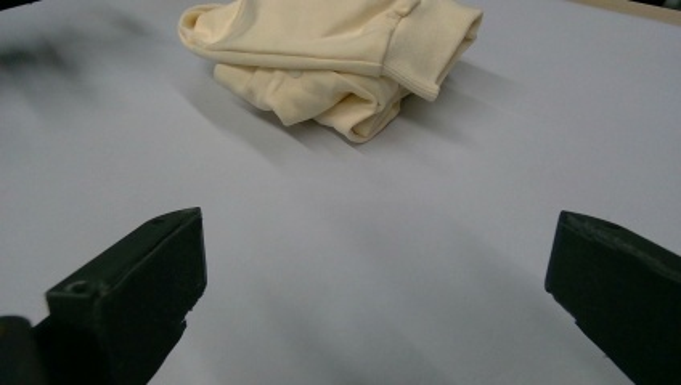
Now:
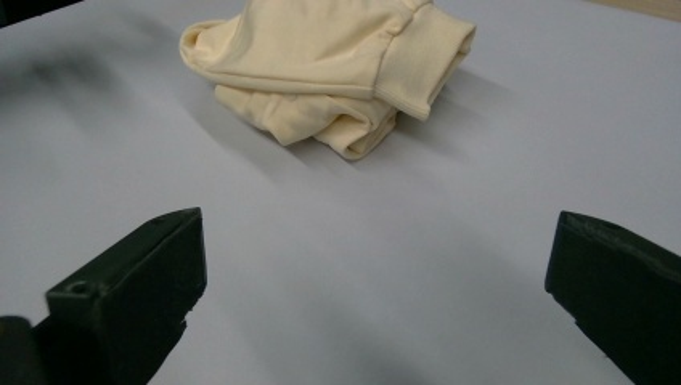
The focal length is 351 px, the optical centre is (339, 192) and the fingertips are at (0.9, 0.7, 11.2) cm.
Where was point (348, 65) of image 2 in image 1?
[357, 41]
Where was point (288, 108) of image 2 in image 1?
[292, 85]
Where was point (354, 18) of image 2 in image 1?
out of view
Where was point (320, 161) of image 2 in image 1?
[323, 144]
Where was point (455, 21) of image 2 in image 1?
[462, 7]
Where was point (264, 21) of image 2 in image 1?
[268, 1]
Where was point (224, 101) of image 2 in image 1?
[223, 81]
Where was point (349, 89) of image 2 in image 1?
[357, 64]
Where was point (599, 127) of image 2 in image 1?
[604, 120]
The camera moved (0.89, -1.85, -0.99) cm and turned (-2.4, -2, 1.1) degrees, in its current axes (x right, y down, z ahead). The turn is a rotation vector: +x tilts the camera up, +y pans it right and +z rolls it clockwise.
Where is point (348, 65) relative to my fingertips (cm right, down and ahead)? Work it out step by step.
Same point in image 1: (357, 41)
Lens distortion: small
With the camera's turn undone = (357, 41) rotated by (2.4, 2, -1.1) degrees = (367, 22)
Shift in y = 22 - 65 = -43 px
Pixels from centre = 22 - 192 = -170 px
Depth = (focal length * move down - pixels from centre * move ahead) / shift = (351 * (-1.85) - (-170) * (-0.99)) / (-43) = (-649.35 - 168.3) / (-43) = -817.65 / (-43) = 19.0 cm
Right of the camera = (x - centre x) * depth / focal length = (348 - 339) * 19.0 / 351 = 0.5 cm
Down from the camera = (y - centre y) * depth / focal length = (65 - 192) * 19.0 / 351 = -6.9 cm
From the fingertips = (right, down, depth) - fingertips = (0.5, -6.9, 19.0) - (0.9, 0.7, 11.2) = (-0.4, -7.6, 7.8) cm
Between the fingers? no
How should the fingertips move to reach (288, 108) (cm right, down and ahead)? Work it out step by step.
Same point in image 1: (292, 85)
Lens distortion: small
With the camera's turn undone = (292, 85) rotated by (2.4, 2, -1.1) degrees = (302, 70)
Shift in y = 70 - 108 = -38 px
Pixels from centre = 70 - 192 = -122 px
Depth = (focal length * move down - pixels from centre * move ahead) / shift = (351 * (-1.85) - (-122) * (-0.99)) / (-38) = (-649.35 - 120.78) / (-38) = -770.13 / (-38) = 20.3 cm
Right of the camera = (x - centre x) * depth / focal length = (288 - 339) * 20.3 / 351 = -2.9 cm
Down from the camera = (y - centre y) * depth / focal length = (108 - 192) * 20.3 / 351 = -4.9 cm
From the fingertips = (right, down, depth) - fingertips = (-2.9, -4.9, 20.3) - (0.9, 0.7, 11.2) = (-3.8, -5.6, 9.1) cm
Between the fingers? no
